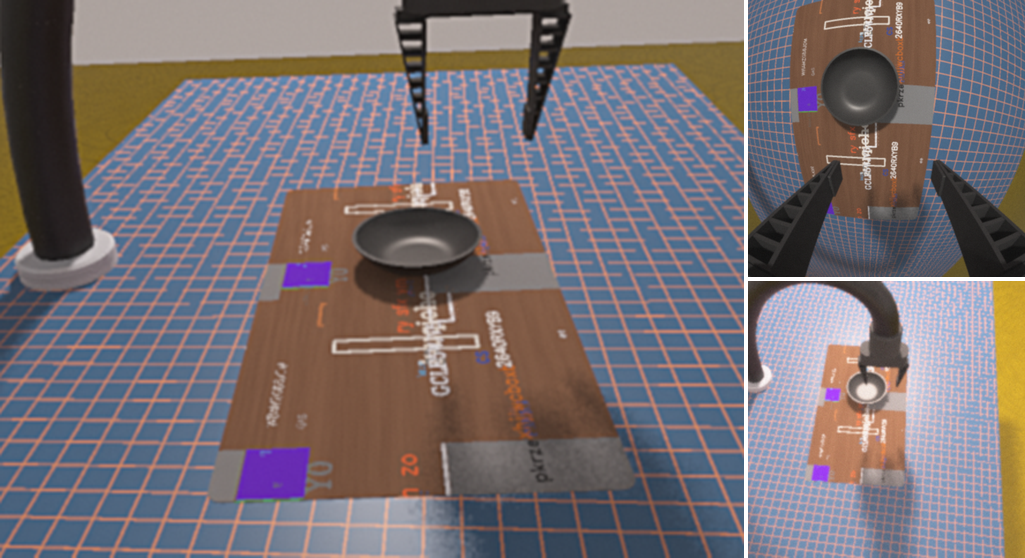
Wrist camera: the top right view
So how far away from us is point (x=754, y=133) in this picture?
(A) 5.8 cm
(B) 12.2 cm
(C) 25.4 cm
C
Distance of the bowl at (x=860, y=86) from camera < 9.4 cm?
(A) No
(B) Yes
A
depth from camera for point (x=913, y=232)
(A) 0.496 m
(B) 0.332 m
B
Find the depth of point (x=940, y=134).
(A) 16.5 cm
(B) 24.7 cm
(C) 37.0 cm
B
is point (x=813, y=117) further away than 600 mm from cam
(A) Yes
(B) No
B
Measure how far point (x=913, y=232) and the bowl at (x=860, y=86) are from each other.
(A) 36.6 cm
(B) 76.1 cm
A
